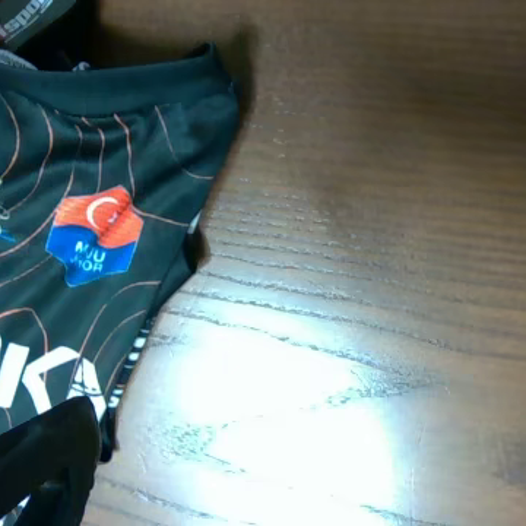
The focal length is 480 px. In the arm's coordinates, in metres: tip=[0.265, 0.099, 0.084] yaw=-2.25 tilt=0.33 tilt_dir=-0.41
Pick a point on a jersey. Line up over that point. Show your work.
Jersey: at (43, 170)
Spot straight below the gripper: (352, 322)
Gap right in the picture ≈ -0.109 m
Gap up in the picture ≈ 0.059 m
Picture right, in the arm's axes = (cos(yaw), sin(yaw)) = (cos(-2.25), sin(-2.25)) = (-0.628, -0.778)
Picture up, in the arm's axes = (-sin(yaw), cos(yaw)) = (0.778, -0.628)
Move = gap right × picture right + gap up × picture up = -0.109 × (-0.628, -0.778) + 0.059 × (0.778, -0.628) = (0.114, 0.048) m
Target = tip + move = (0.265, 0.099) + (0.114, 0.048) = (0.379, 0.147) m
Length of the move = √(0.114² + 0.048²) = 0.124 m
Lined up to begin with (within 0.02 m)? 0.124 ≥ 0.02, so no
